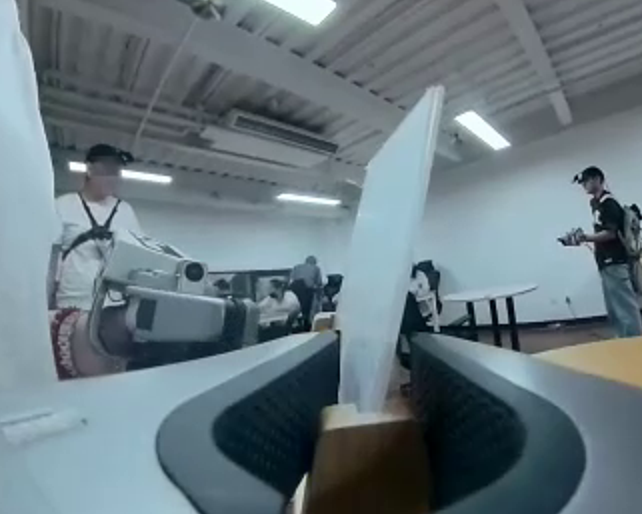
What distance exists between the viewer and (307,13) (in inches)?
48.16

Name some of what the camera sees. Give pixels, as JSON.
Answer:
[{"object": "wooden block", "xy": [361, 495]}]

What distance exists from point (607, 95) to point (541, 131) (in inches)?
41.90

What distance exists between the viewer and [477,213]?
13.721 feet

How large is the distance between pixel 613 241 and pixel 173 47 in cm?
408.1

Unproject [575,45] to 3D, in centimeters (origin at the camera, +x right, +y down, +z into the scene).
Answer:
(249.6, -202.6, 182.4)

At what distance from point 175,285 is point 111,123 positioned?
353.8 centimetres

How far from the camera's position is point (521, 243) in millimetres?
3685

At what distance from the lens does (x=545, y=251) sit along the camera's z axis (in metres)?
3.423

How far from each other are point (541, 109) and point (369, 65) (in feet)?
9.160

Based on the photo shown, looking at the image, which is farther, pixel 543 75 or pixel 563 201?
pixel 563 201

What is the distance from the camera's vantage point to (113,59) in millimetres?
2127

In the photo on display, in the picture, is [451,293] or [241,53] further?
[451,293]

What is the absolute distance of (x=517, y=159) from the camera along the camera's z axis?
3596mm

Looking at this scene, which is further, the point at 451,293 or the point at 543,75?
the point at 451,293

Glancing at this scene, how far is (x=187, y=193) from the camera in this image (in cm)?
475.3

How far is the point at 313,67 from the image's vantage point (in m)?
2.386

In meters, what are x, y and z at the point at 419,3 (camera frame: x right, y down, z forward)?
(0.674, -1.882, 1.651)
